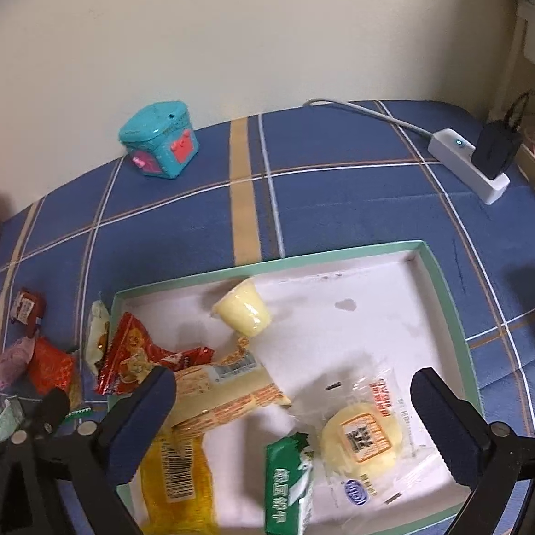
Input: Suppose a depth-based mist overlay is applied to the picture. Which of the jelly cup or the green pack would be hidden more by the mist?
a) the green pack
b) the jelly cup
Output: b
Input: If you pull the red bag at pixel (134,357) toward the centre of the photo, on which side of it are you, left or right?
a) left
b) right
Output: b
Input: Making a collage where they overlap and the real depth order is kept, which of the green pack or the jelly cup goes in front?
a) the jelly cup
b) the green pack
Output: b
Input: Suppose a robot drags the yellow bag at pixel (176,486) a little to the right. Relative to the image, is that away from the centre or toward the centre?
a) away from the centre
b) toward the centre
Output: b
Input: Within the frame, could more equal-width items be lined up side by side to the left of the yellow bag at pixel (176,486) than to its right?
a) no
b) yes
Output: a
